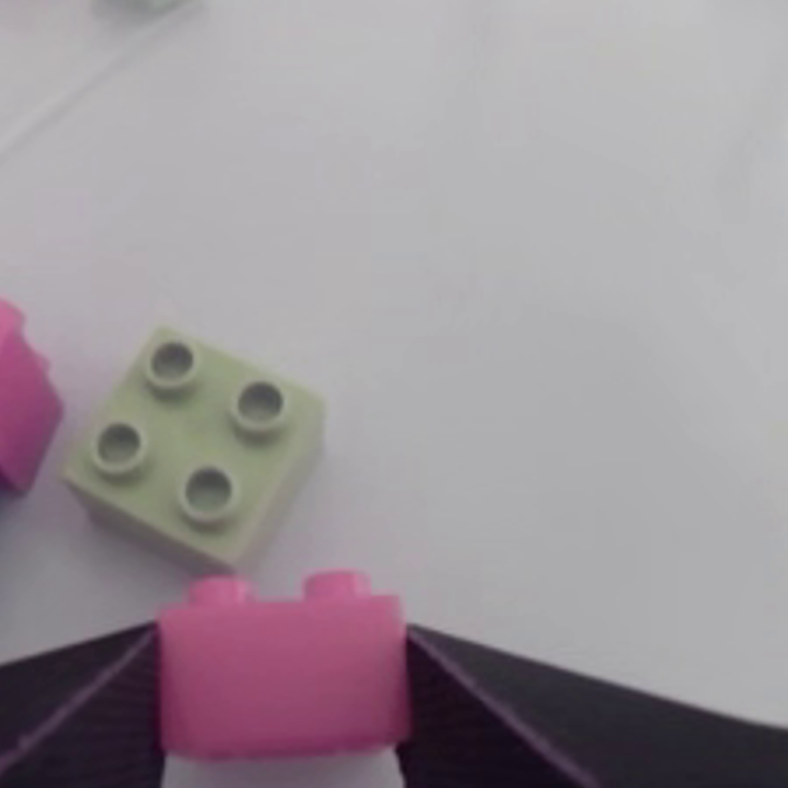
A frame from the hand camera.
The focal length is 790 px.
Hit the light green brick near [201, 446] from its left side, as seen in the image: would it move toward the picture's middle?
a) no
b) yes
b
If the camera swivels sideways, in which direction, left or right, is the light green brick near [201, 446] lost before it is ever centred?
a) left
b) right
b
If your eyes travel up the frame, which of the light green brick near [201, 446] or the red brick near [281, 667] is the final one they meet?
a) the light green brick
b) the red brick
a
